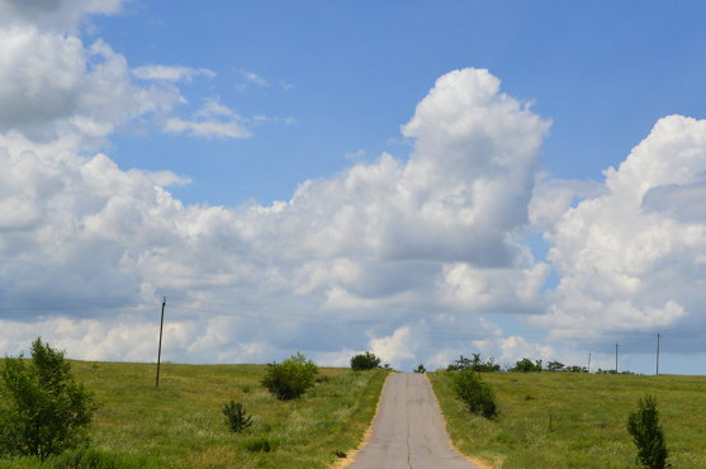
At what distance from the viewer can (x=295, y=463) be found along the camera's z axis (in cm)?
3110

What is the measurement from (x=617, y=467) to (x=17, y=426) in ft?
59.6

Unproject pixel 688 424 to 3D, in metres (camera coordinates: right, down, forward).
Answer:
(25.75, 14.57, 66.09)

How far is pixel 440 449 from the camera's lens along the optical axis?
4628cm

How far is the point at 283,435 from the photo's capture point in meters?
44.9

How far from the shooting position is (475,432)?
55.8 m

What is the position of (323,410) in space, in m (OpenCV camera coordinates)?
(-2.13, 13.70, 69.83)

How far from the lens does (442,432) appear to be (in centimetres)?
5896

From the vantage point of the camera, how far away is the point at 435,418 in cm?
7061

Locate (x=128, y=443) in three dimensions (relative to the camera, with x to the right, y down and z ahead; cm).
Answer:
(-881, 839, 3672)

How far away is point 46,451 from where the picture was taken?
23660mm

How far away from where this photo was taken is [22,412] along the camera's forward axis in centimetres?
2379

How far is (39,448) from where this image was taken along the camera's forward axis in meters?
23.7
